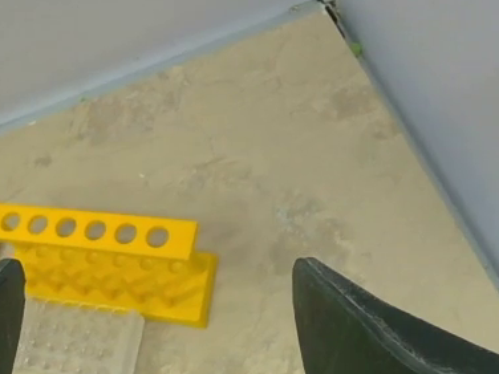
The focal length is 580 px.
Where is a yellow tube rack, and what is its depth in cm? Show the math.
Location: (112, 260)
Edge pixels: (15, 246), (213, 276)
Size in the image = sqrt((213 - 15)^2 + (276 - 246)^2) = 200 px
Actual size ≈ 20.7 cm
Depth = focal length * actual size / size in the image = 580 * 20.7 / 200 = 60.0 cm
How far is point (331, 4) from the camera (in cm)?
73.6
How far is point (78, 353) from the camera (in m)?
0.60
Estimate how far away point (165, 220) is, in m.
0.54
